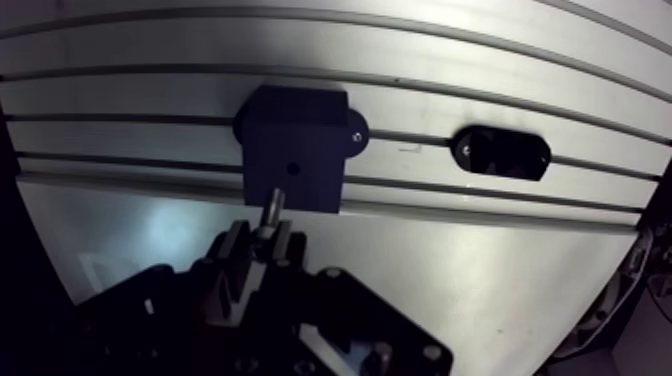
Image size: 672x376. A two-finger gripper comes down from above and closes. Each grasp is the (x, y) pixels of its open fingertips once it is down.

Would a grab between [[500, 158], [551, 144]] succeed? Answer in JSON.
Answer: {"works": false, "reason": "finger_hits_object"}

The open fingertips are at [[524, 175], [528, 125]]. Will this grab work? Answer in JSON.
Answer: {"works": true}

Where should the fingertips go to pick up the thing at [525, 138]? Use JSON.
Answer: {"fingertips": [[514, 180], [521, 120]]}

